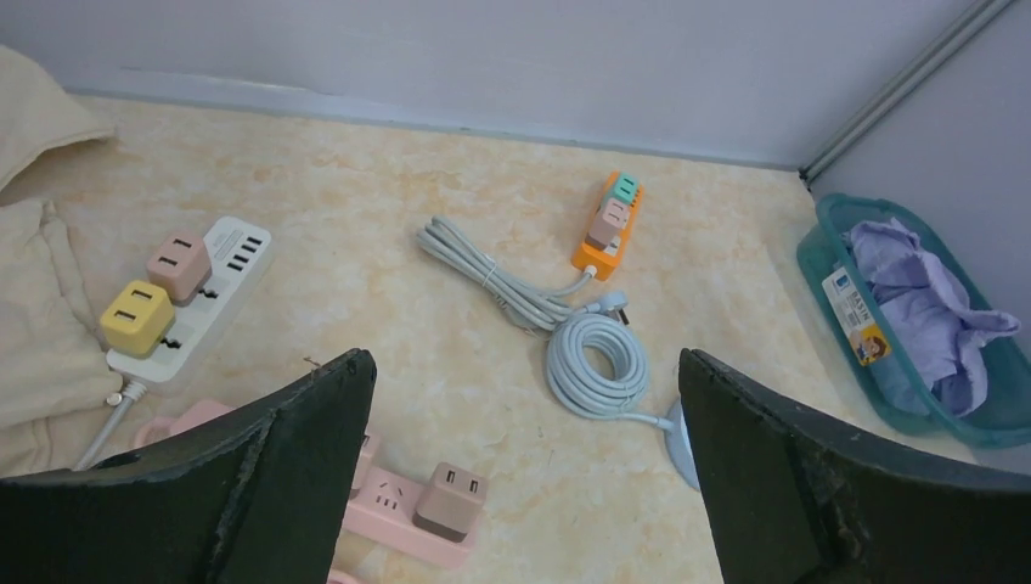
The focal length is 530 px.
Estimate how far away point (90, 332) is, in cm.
39.7
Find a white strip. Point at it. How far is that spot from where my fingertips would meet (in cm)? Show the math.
Where the fingertips would meet: pixel (524, 360), depth ~ 14.9 cm
White strip: pixel (217, 309), depth ~ 42.0 cm
Ahead = object depth - fingertip depth = 42.0 - 14.9 = 27.1 cm
Right of the fingertips ~ -24.7 cm
Down from the fingertips ~ -0.5 cm
Total distance = sqrt(ahead**2 + right**2 + down**2) = sqrt(27.1**2 + (-24.7)**2 + (-0.5)**2) = 36.7 cm
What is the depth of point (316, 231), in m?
0.524
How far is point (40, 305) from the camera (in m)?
0.388
